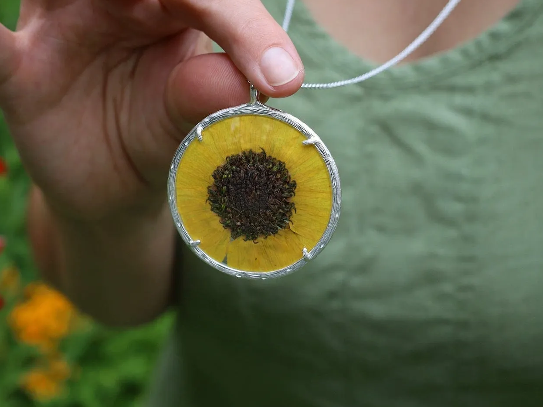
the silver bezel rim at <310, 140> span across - 3.8 centimeters
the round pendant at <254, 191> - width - 3.9 centimeters
